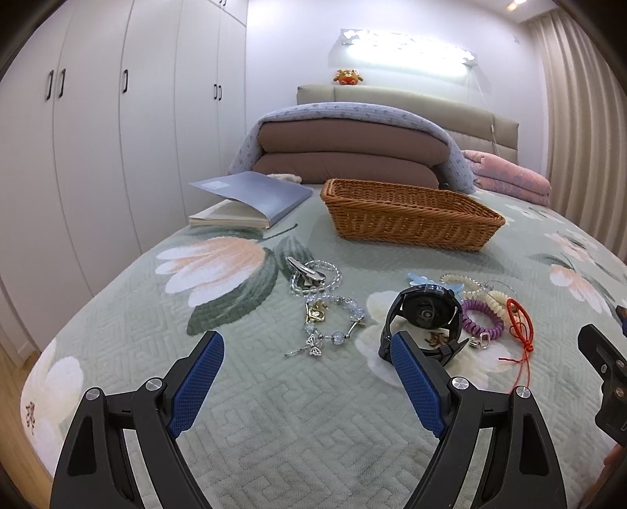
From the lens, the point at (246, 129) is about 1.844m away.
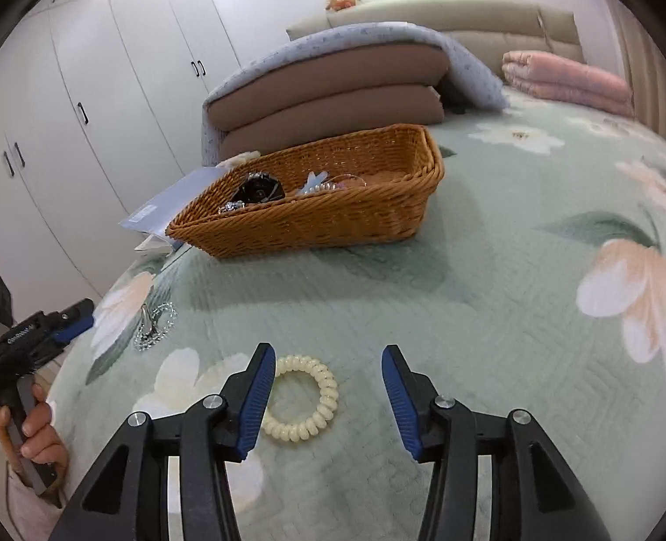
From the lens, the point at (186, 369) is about 0.185m away.
